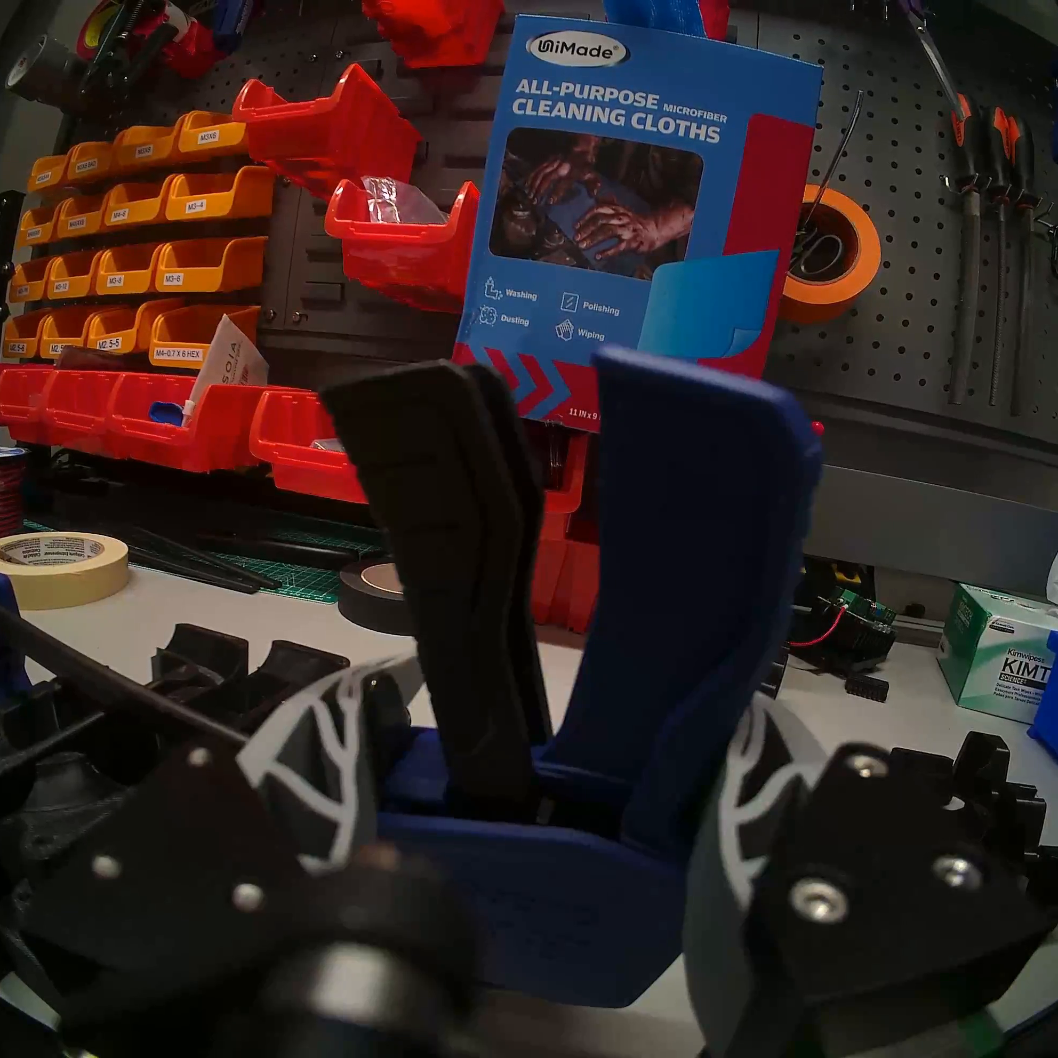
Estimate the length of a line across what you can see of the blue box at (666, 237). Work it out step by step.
Physical size ≈ 17.6 cm
Edges: (481, 201), (787, 262)
Size in the image = √((787 - 481)² + (262 - 201)²) = 312 px
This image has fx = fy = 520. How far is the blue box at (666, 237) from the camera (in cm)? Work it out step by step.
Distance from the camera = focal length × physical size / size in the image = 520 × 17.6 / 312 = 29.3 cm
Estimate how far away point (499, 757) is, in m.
0.097
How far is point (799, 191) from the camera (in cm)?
25.6
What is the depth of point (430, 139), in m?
0.484
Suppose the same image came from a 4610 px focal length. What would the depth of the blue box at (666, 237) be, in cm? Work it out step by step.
Distance from the camera = focal length × physical size / size in the image = 4610 × 17.6 / 312 = 260.1 cm
